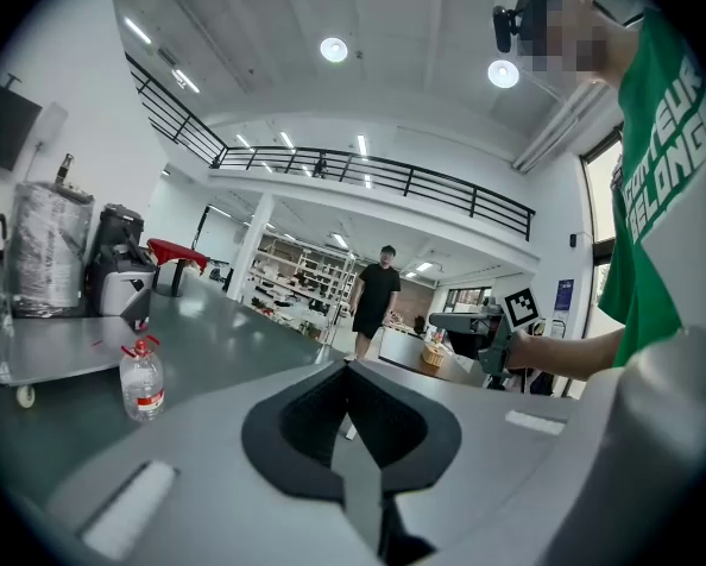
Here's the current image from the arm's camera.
Of the spot at 442,162 and the spot at 461,187, which sits deeper in the scene? Answer: the spot at 442,162
Distance between the spot at 302,199 and the spot at 384,203 please Answer: 1.56 m
camera to the spot at 302,199 distance pls Answer: 3.19 m
The spot at 384,203 vs the spot at 224,132: is the first one nearer the camera? (Y/N) Answer: Y
How distant is the spot at 477,157 from the spot at 278,184? Answer: 4.75 m
Looking at this photo, what's the depth of the spot at 278,184? Answer: 3.28 m
